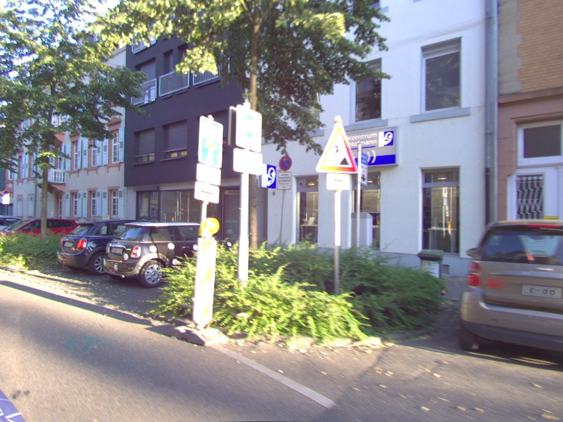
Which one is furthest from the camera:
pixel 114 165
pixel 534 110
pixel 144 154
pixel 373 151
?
pixel 114 165

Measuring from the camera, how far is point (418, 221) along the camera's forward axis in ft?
33.4

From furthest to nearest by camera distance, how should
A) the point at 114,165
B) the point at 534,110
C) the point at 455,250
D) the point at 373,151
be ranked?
the point at 114,165
the point at 373,151
the point at 455,250
the point at 534,110

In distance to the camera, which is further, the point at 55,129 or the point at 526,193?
the point at 55,129

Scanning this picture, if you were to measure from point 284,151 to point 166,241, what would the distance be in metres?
3.32

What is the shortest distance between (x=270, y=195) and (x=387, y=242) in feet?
15.2

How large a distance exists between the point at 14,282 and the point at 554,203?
42.7 ft

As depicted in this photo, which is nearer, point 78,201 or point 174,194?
point 174,194

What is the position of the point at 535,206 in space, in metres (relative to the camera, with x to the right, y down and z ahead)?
(6.16, -0.12, 8.88)

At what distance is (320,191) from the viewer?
11982 mm

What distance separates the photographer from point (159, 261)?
7879 mm

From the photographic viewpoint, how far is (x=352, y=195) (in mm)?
11453

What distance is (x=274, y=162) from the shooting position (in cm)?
1315

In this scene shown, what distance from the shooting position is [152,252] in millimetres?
7519

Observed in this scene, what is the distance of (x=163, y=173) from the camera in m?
16.7

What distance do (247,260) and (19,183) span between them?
30614 millimetres

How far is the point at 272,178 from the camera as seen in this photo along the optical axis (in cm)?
1234

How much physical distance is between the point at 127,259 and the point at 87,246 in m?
2.11

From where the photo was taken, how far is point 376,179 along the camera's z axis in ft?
37.8

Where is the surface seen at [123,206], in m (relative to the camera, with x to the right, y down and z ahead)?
(-8.81, -0.25, 19.09)

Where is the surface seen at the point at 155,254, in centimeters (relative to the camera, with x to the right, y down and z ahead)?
(-278, 93, 761)

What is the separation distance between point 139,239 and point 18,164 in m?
29.0

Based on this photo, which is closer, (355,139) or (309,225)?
(355,139)
